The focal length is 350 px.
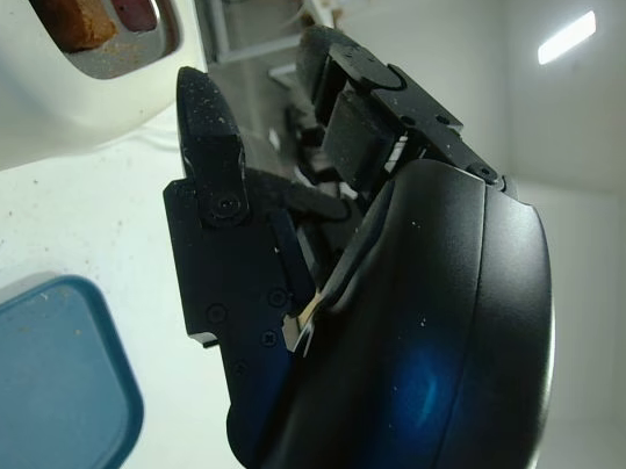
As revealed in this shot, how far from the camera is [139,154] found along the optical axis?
352mm

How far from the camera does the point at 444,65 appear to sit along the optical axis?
10.783 feet

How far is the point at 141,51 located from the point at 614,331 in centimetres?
384.0

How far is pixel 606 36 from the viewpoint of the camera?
2617mm

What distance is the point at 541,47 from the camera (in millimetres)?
3054

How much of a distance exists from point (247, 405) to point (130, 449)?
0.291 m

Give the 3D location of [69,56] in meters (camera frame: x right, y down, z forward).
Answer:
(-0.077, -0.057, 0.108)

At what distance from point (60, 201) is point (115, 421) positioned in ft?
0.597

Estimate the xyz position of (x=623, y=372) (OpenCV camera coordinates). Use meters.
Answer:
(2.562, 1.138, 2.884)

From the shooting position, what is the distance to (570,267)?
9.417 feet

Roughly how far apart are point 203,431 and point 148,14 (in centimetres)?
40.7

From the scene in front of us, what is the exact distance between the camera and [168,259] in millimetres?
374

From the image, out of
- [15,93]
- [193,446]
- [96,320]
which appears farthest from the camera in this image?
[193,446]

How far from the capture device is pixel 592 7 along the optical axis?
105.09 inches

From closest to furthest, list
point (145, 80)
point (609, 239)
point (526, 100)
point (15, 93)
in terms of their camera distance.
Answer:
point (15, 93) < point (145, 80) < point (609, 239) < point (526, 100)

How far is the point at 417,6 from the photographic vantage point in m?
3.266

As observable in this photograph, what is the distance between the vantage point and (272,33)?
233.8cm

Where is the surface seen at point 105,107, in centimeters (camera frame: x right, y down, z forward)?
(-6.6, -4.1, 10.9)

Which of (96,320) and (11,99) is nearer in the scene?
(11,99)

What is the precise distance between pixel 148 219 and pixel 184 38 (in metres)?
0.229

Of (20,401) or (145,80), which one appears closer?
(145,80)

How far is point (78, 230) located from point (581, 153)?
3585 mm

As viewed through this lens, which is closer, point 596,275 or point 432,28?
point 596,275
